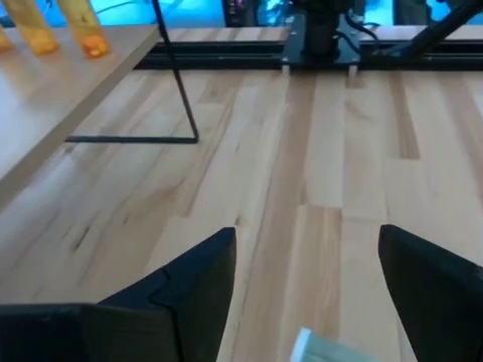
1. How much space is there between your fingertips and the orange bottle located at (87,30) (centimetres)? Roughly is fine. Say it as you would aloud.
twenty-seven centimetres
